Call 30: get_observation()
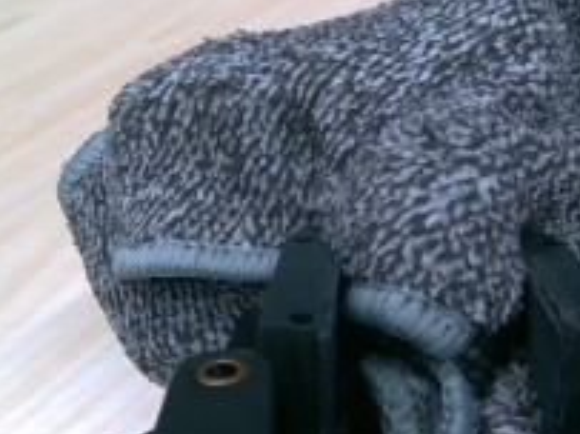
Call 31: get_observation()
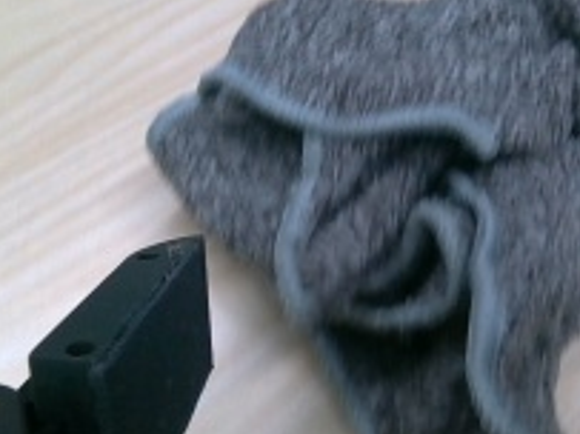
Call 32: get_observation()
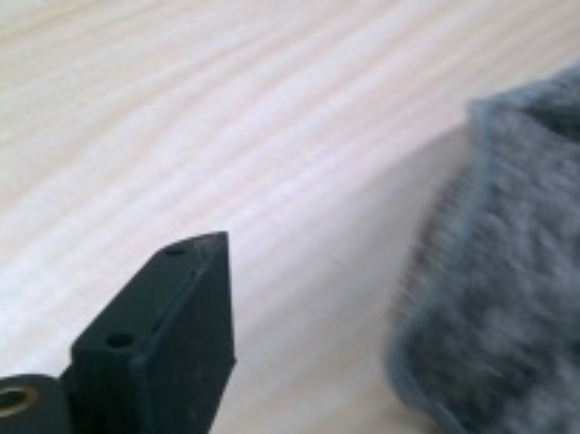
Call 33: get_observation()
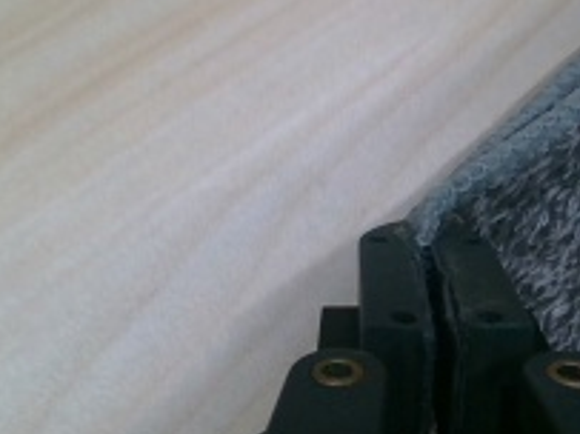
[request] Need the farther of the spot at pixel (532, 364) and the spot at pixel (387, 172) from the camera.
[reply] the spot at pixel (387, 172)
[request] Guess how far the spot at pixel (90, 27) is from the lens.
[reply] It's 16.3 cm away.
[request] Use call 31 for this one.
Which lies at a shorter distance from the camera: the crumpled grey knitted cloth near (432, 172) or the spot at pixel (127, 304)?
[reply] Closer: the spot at pixel (127, 304)
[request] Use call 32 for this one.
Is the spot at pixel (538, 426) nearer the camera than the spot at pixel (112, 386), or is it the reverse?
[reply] Closer: the spot at pixel (112, 386)
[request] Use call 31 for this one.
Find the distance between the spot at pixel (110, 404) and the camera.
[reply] 7.0 cm or so.
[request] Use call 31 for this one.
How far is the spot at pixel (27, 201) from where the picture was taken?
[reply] Close to 20.4 cm.
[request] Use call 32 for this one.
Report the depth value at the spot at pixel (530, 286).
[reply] It's roughly 15.9 cm from the lens.
